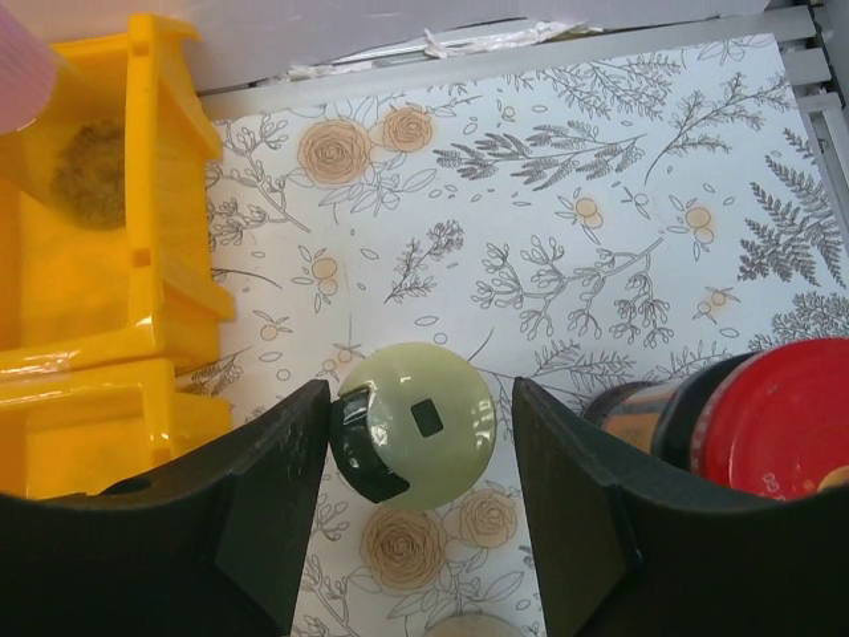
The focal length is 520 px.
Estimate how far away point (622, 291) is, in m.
0.261
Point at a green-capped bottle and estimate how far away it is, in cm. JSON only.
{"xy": [414, 431], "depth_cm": 14.3}
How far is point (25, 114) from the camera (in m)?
0.197
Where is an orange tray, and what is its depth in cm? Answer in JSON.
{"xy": [159, 285], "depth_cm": 18.7}
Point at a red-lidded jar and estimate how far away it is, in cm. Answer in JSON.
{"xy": [776, 418], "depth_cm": 11.6}
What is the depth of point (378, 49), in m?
0.309
